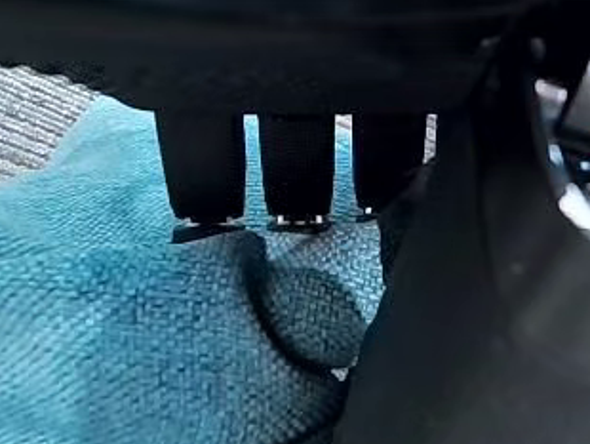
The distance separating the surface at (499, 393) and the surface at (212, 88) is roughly 2.0 inches.
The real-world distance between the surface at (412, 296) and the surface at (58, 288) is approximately 2.3 inches.
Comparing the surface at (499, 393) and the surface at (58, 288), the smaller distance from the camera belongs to the surface at (499, 393).
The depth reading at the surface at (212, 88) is 3.0 inches.
